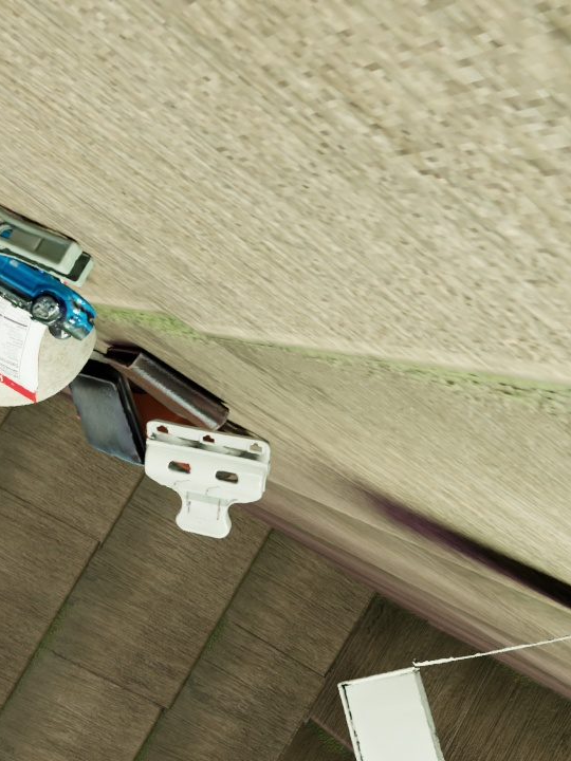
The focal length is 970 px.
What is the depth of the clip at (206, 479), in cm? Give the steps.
Endpoints: (144, 471), (269, 471)
True span ≈ 12.8 cm
Span in the image = 269 - 144 = 125 px
Distance from the camera = focal length × true span / span in the image = 970 × 12.8 / 125 = 99.3 cm
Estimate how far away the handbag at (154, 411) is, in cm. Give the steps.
Endpoints: (82, 389), (212, 403)
True span ≈ 15.0 cm
Span in the image = √((212 - 82)² + (403 - 389)²) = 131 px
Distance from the camera = focal length × true span / span in the image = 970 × 15.0 / 131 = 111.1 cm
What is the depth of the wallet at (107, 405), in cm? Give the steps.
Endpoints: (93, 359), (129, 462)
True span ≈ 11.8 cm
Span in the image = √((129 - 93)² + (462 - 359)²) = 109 px
Distance from the camera = focal length × true span / span in the image = 970 × 11.8 / 109 = 105.0 cm
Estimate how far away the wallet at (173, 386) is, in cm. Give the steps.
Endpoints: (108, 348), (226, 423)
True span ≈ 12.5 cm
Span in the image = √((226 - 108)² + (423 - 348)²) = 140 px
Distance from the camera = focal length × true span / span in the image = 970 × 12.5 / 140 = 86.6 cm
